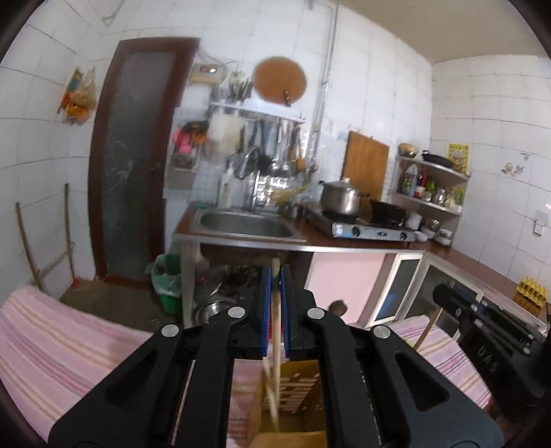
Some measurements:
<question>The surface at (179, 204) from the surface at (245, 319), distance? No need to be exact.</question>
<answer>1.4 meters</answer>
<question>How long would a straight line from the surface at (320, 90) to the surface at (441, 151) be? No need to be exact.</question>
<answer>1.4 meters</answer>
<question>Is the surface at (287, 156) nearer the camera than the surface at (245, 319), or is it the reverse?</question>
<answer>the surface at (245, 319)</answer>
<question>Measure the surface at (287, 156) to the surface at (416, 117), straight line. No need to be exact.</question>
<answer>1.5 meters</answer>
<question>Range to the surface at (441, 151)? No need to be exact.</question>
<answer>1.6 meters</answer>
<question>Say how much deeper the surface at (416, 117) sits than the surface at (179, 204). No need to be exact.</question>
<answer>0.3 meters</answer>
